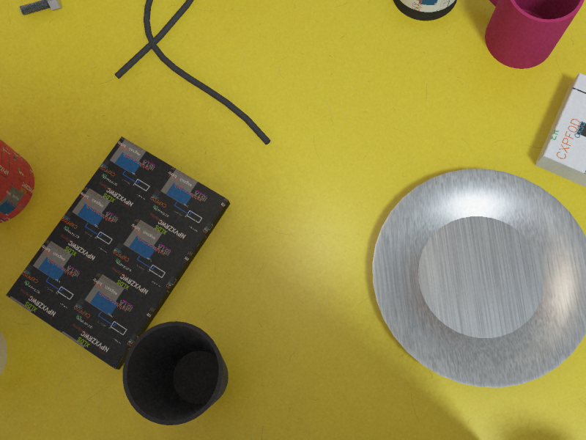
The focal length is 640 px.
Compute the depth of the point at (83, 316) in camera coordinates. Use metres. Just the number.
0.56
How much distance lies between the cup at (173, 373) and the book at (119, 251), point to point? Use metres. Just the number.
0.12
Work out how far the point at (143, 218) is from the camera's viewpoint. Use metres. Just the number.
0.58
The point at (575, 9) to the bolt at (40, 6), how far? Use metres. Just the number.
0.51
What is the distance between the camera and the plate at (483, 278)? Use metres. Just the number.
0.56
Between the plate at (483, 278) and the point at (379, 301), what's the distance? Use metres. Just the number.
0.09
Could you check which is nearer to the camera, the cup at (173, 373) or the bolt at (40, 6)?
cup
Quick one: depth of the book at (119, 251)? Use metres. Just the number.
0.57
